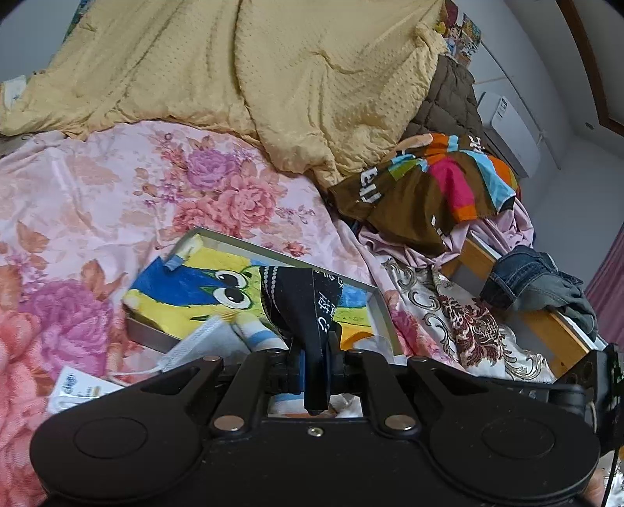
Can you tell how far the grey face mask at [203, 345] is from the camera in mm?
244 mm.

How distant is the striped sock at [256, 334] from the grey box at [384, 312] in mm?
292 mm.

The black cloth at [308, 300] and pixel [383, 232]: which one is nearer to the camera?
The black cloth at [308, 300].

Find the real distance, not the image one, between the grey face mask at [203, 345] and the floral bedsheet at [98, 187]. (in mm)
382 mm.

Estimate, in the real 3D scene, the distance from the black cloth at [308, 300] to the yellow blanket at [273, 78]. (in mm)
876 mm.

